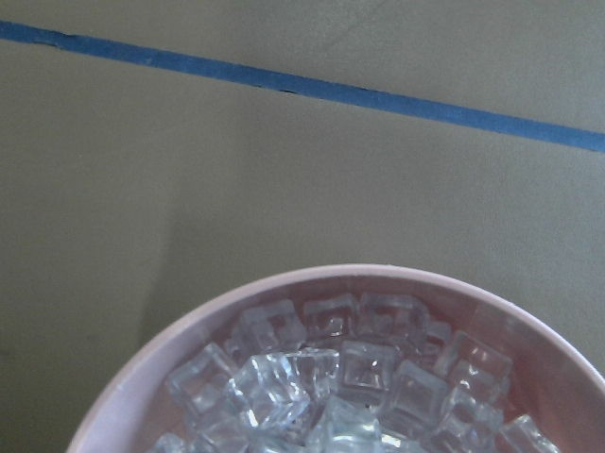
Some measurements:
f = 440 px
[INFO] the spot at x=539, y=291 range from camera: 23.7cm.
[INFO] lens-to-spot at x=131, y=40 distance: 23.8cm.
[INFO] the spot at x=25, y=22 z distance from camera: 23.7cm.
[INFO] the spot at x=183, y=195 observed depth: 23.6cm.
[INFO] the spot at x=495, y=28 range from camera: 24.0cm.
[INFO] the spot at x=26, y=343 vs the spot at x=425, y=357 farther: The spot at x=26, y=343.
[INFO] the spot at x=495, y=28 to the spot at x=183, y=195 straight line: 19.4cm.
